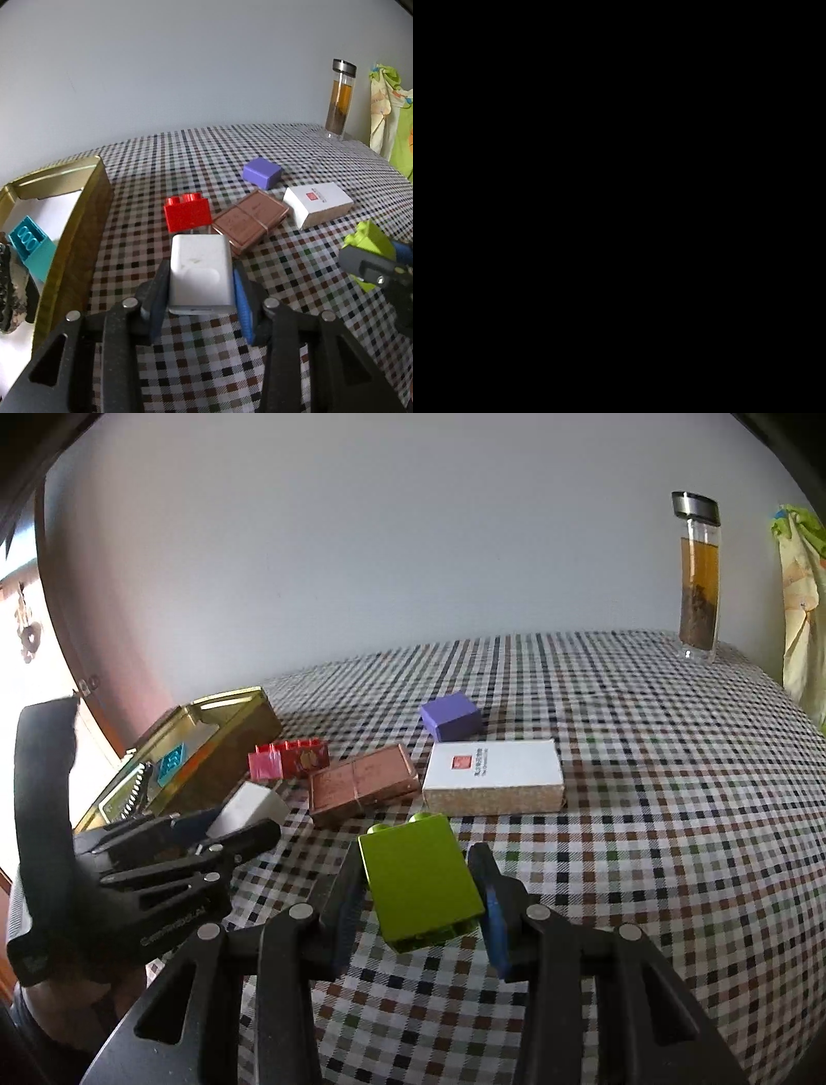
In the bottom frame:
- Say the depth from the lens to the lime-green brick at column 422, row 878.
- 91 mm or so.
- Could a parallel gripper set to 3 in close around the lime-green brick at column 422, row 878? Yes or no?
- yes
